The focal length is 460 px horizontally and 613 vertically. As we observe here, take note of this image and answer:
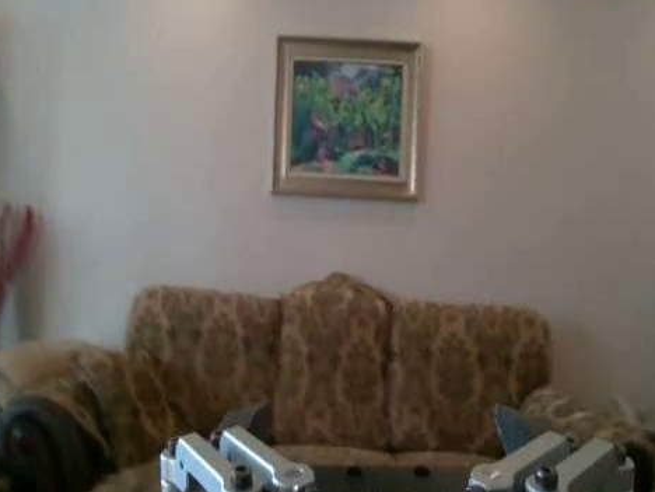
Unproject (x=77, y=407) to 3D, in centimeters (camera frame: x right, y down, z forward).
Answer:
(-91.1, 44.2, 169.8)

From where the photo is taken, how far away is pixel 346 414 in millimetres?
2070

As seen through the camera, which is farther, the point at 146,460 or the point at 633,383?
the point at 633,383

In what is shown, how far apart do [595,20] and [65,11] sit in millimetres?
2973

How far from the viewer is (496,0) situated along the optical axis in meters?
2.485

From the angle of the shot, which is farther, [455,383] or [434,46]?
[434,46]

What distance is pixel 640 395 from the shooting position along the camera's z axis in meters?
2.292

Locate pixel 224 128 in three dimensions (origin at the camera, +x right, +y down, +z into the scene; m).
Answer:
(-0.568, -0.490, 2.589)

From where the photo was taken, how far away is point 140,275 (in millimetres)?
2566

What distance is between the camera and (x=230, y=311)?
7.328 ft

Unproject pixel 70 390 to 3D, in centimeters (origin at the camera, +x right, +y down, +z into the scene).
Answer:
(-96.7, 40.9, 175.7)

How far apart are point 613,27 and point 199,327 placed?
2.486 meters

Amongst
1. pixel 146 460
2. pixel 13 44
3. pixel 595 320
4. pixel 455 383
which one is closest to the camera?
pixel 146 460

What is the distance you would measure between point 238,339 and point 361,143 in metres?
1.032

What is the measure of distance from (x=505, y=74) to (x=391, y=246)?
945 millimetres

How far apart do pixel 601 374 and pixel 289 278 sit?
172.1 centimetres

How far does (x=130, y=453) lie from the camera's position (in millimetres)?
1728

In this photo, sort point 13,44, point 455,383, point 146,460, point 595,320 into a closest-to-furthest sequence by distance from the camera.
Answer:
point 146,460, point 455,383, point 595,320, point 13,44

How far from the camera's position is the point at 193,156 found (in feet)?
8.507

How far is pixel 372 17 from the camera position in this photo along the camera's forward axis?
255.0 centimetres

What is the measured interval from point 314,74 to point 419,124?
0.613 meters

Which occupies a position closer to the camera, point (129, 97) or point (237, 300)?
point (237, 300)

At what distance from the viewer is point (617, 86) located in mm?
2397
